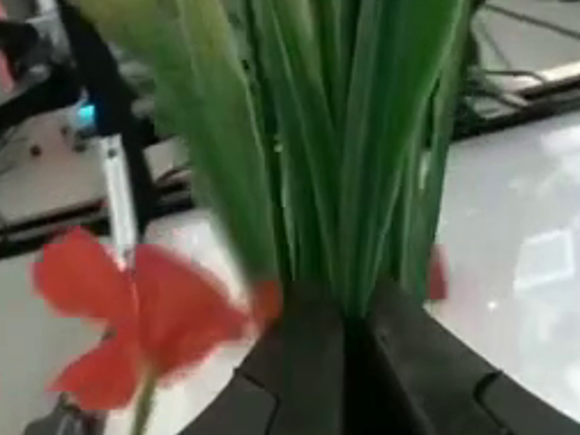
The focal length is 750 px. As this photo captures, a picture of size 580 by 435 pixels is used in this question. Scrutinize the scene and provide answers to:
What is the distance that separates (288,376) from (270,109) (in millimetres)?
42

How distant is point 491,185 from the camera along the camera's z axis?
0.739 metres

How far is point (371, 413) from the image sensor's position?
0.286 feet

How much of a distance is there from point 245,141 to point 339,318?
32 mm

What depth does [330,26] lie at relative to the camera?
96mm

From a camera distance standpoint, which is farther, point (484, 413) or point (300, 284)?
point (300, 284)

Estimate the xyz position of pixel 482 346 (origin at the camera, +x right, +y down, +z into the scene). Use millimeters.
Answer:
(130, 87, 511)

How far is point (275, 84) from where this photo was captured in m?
0.100

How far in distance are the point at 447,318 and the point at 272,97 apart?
1.543ft

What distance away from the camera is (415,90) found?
9.8 cm

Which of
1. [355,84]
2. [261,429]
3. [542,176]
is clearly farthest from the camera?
[542,176]

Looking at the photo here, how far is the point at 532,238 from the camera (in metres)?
0.627

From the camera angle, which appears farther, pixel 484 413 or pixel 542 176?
pixel 542 176

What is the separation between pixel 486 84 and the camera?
2.944 ft

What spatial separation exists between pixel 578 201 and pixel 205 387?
0.368 m

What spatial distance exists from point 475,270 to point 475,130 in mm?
294

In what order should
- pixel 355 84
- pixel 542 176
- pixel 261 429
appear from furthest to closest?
1. pixel 542 176
2. pixel 355 84
3. pixel 261 429

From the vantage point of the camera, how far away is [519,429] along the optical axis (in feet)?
0.211

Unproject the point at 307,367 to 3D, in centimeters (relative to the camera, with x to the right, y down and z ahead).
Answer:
(0.2, 1.5, 7.5)

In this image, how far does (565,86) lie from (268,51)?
0.864m

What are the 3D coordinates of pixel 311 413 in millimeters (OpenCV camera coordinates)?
(2, 17, 67)

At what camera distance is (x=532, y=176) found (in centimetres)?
73.4
